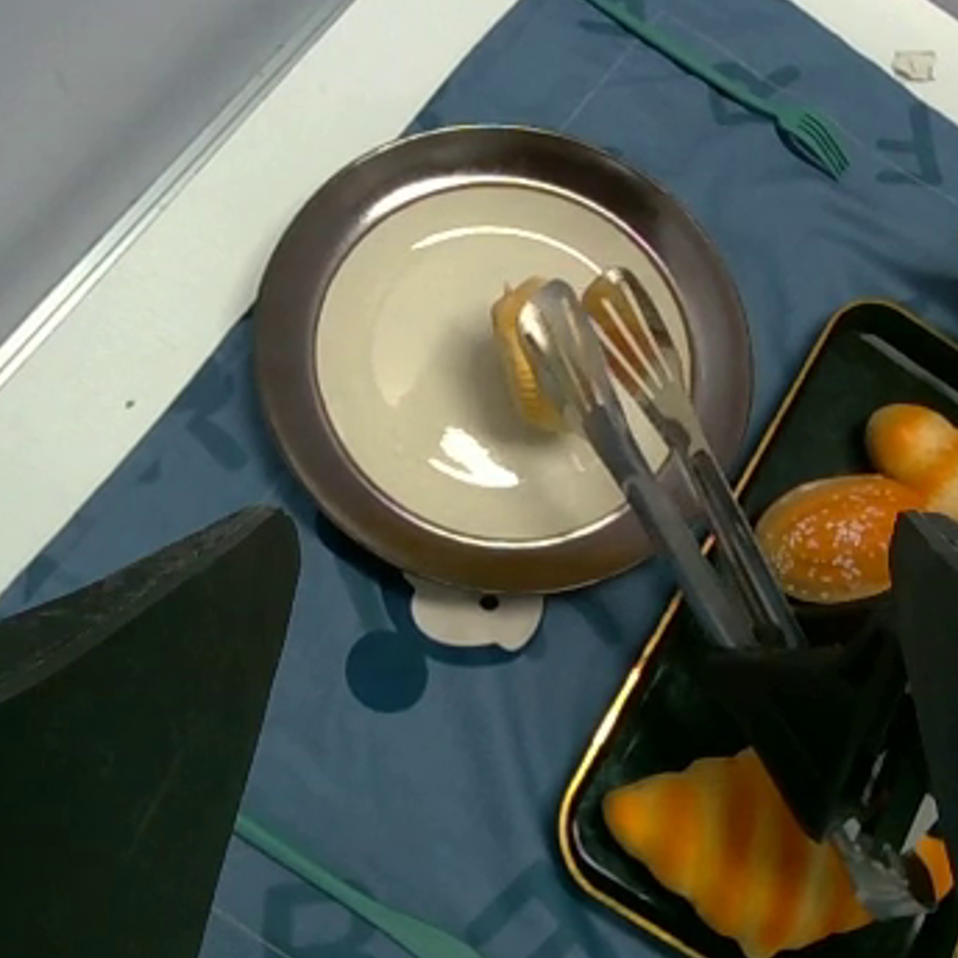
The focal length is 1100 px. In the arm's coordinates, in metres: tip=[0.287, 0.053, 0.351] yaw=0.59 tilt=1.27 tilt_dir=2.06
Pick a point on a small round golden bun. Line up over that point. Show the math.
Small round golden bun: at (533, 407)
Going straight down, the gripper lands at: (379, 735)
Error right in the picture: about 0.050 m
Error up in the picture: about 0.132 m
Picture right, in the arm's axes = (cos(yaw), sin(yaw)) = (cos(0.59), sin(0.59)) = (0.831, 0.556)
Picture up, in the arm's axes = (-sin(yaw), cos(yaw)) = (-0.556, 0.831)
Move = error right * picture right + error up * picture up = 0.050 * (0.831, 0.556) + 0.132 * (-0.556, 0.831) = (-0.032, 0.137) m
Target = tip + move = (0.287, 0.053) + (-0.032, 0.137) = (0.255, 0.190) m
Length of the move = sqrt((-0.032)^2 + 0.137^2) = 0.141 m
Lined up already (within 0.02 m)? 0.141 >= 0.02, so no
